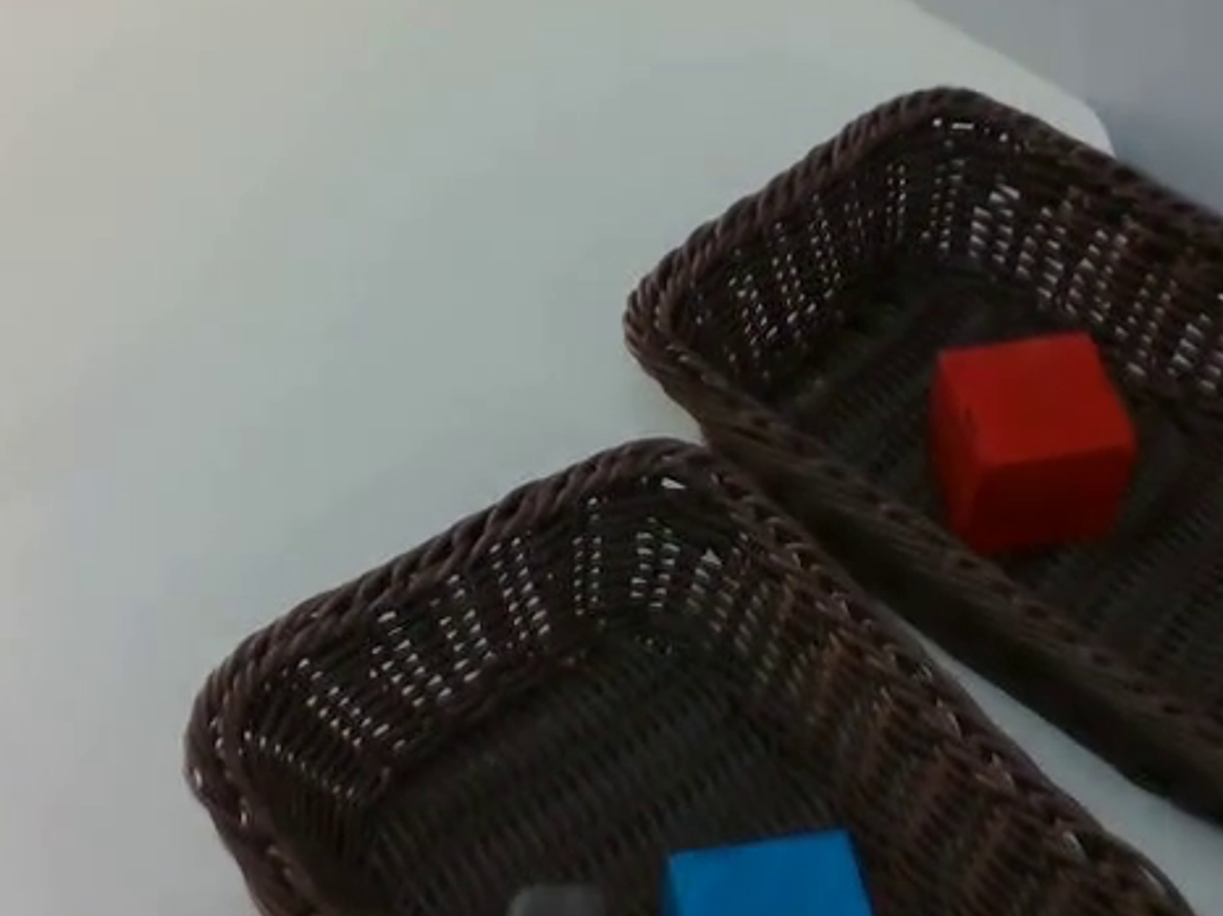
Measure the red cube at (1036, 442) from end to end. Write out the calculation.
Actual size: about 6.4 cm
Edges: (932, 457), (1132, 429)
Apparent size = sqrt((1132 - 932)^2 + (457 - 429)^2) = 202 px
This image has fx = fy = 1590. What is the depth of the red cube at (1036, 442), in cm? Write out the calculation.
Depth = focal length * actual size / apparent size = 1590 * 6.4 / 202 = 50.4 cm
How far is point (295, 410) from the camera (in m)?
0.594
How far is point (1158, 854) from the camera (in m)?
0.489
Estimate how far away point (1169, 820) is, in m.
0.496
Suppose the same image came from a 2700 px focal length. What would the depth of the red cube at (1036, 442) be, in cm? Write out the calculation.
Depth = focal length * actual size / apparent size = 2700 * 6.4 / 202 = 85.5 cm
